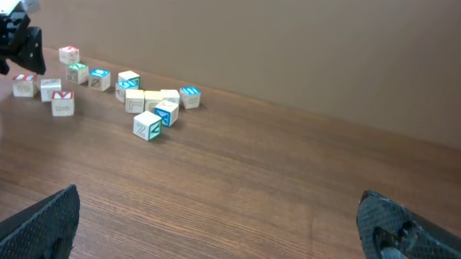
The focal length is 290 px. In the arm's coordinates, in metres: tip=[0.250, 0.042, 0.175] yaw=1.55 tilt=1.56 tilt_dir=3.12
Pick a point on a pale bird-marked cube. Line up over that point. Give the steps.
Pale bird-marked cube: at (147, 125)
Going straight down, the gripper lands: below the image
Offset right in the image: about -0.078 m
Offset up in the image: about 0.290 m
Image right, in the arm's axes = (cos(yaw), sin(yaw)) = (cos(1.55), sin(1.55)) = (0.021, 1.000)
Image up, in the arm's axes = (-sin(yaw), cos(yaw)) = (-1.000, 0.021)
Move = offset right * image right + offset up * image up = -0.078 * (0.021, 1.000) + 0.290 * (-1.000, 0.021) = (-0.292, -0.072) m
Goal = tip + move = (0.250, 0.042) + (-0.292, -0.072) = (-0.042, -0.030) m
Distance to move = sqrt((-0.292)^2 + (-0.072)^2) = 0.301 m
Lined up to begin with (within 0.02 m)? 0.301 >= 0.02, so no
